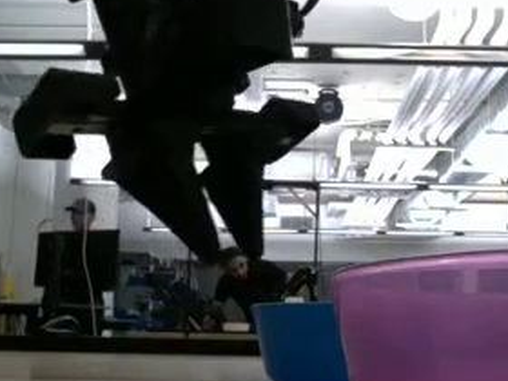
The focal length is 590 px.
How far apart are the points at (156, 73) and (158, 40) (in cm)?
1.6
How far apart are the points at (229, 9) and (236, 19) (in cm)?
0.5
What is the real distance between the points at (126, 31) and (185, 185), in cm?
10.0
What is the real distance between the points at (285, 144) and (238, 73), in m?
0.077
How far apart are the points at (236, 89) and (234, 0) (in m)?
0.071
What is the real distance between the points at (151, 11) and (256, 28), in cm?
6.8
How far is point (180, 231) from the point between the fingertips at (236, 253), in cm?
3.3
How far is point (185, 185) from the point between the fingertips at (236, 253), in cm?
4.7
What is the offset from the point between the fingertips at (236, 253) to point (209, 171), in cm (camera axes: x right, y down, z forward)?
-2.1, -5.2, 4.1
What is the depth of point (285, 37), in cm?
30.3
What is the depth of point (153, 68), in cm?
31.3
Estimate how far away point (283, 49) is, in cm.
31.6
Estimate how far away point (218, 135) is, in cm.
35.8
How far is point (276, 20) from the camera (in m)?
0.298
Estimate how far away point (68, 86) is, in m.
0.258
